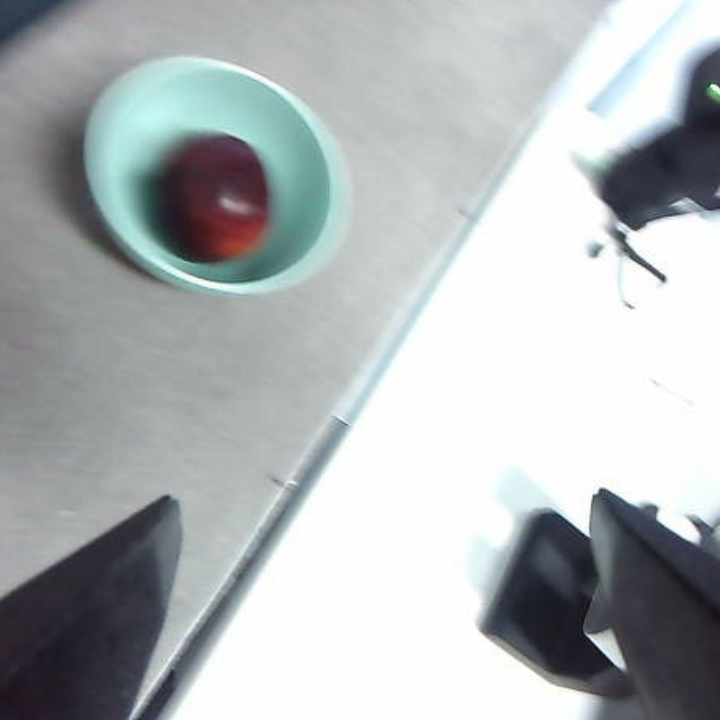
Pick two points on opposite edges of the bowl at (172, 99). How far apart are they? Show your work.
Actual span ≈ 12.7 cm
Edges: (85, 160), (348, 191)
Span in pixels = √((348 - 85)² + (191 - 160)²) = 265 px
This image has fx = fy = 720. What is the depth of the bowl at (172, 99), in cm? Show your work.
Distance from the camera = focal length × actual span / span in pixels = 720 × 12.7 / 265 = 34.5 cm
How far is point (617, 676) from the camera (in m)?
0.433
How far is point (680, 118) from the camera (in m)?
0.461
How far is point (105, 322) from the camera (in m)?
0.360
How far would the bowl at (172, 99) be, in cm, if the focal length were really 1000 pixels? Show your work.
Distance from the camera = focal length × actual span / span in pixels = 1000 × 12.7 / 265 = 47.9 cm
